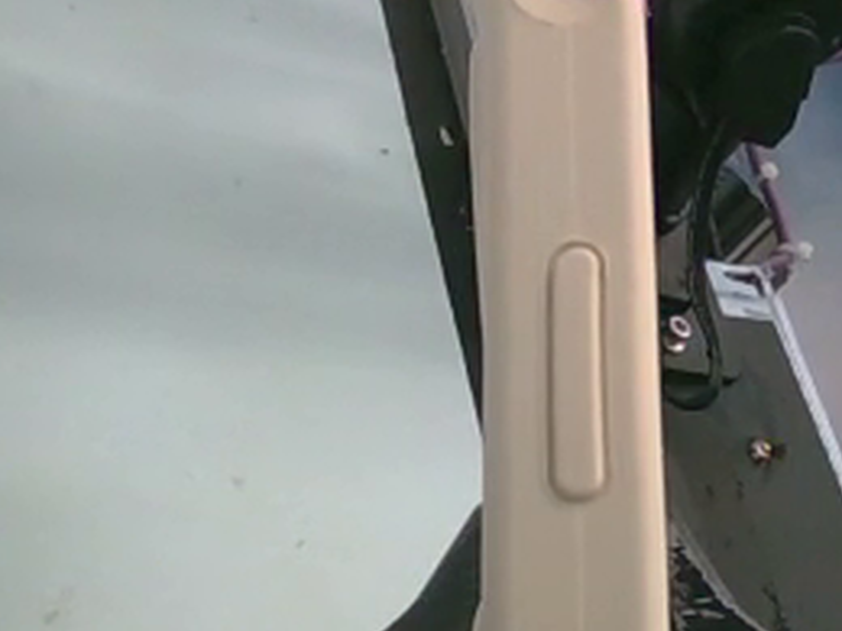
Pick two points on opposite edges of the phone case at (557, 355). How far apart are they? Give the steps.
Real size ≈ 1.1 cm
Opposite edges: (486, 356), (655, 354)
Size in pixels = sqrt((655 - 486)^2 + (356 - 354)^2) = 169 px
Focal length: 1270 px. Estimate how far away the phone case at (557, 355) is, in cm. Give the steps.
Depth = focal length * real size / size in pixels = 1270 * 1.1 / 169 = 8.3 cm
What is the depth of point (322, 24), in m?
0.49
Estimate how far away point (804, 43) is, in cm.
42.1
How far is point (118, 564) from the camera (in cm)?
31.2
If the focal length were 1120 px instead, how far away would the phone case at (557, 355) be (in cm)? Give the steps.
Depth = focal length * real size / size in pixels = 1120 * 1.1 / 169 = 7.3 cm
